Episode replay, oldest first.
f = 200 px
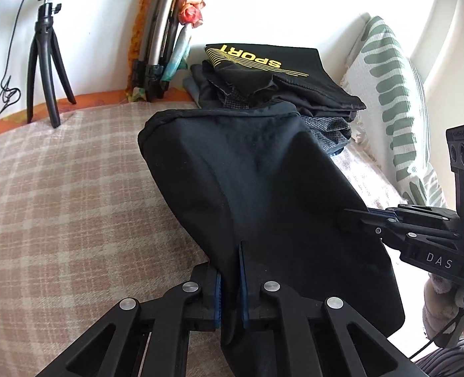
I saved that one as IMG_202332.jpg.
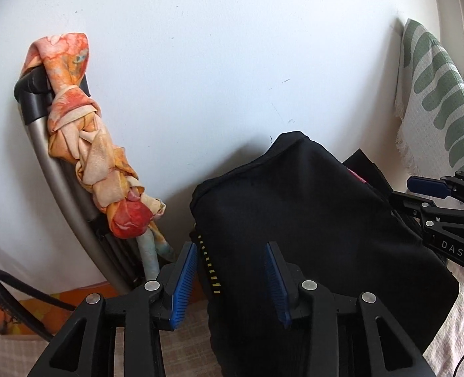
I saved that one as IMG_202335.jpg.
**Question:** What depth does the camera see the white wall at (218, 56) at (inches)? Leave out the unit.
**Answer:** 6.7

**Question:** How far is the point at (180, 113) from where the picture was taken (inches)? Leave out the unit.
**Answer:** 7.5

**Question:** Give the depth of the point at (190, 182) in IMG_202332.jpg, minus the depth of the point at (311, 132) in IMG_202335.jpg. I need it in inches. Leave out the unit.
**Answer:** -6.1

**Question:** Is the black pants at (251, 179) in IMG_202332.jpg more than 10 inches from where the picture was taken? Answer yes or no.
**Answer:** No

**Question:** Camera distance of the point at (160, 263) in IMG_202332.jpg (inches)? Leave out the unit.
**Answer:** 6.2

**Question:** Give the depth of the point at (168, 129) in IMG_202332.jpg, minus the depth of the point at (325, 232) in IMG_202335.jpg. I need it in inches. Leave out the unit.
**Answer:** -1.1

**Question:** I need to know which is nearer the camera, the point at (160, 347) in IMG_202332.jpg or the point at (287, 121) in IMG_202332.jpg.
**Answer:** point at (160, 347) in IMG_202332.jpg

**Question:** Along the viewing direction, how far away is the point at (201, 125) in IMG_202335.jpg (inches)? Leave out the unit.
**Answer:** 8.1

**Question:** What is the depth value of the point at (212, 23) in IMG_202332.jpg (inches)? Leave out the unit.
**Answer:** 12.2

